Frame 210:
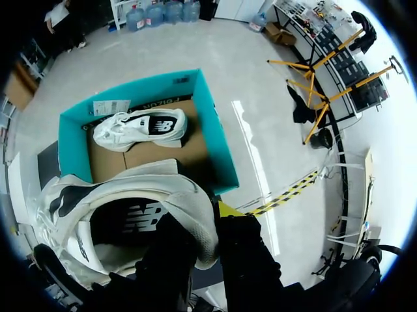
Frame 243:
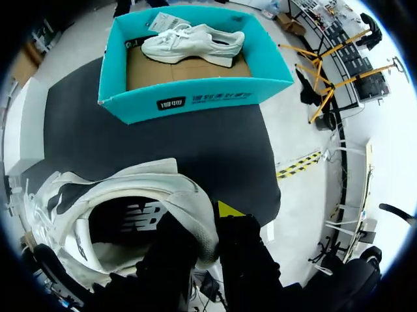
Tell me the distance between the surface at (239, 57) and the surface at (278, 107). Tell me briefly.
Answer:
Straight line: 1.19 metres.
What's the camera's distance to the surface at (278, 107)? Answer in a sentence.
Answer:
I'd estimate 1.36 metres.
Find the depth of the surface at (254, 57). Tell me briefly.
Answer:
Maybe 0.34 metres.
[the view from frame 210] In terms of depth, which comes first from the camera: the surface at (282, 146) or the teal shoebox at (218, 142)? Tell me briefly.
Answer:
The teal shoebox at (218, 142), by the look of it.
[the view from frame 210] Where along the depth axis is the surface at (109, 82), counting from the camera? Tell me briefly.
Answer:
1.09 metres.
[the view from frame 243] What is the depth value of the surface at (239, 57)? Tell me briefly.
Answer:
Close to 0.39 metres.
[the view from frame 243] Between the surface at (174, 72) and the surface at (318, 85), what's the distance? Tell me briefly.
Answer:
~2.54 metres
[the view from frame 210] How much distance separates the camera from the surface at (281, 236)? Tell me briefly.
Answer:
Close to 1.26 metres.
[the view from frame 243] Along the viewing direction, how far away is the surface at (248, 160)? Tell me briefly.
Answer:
Estimated at 0.38 metres.
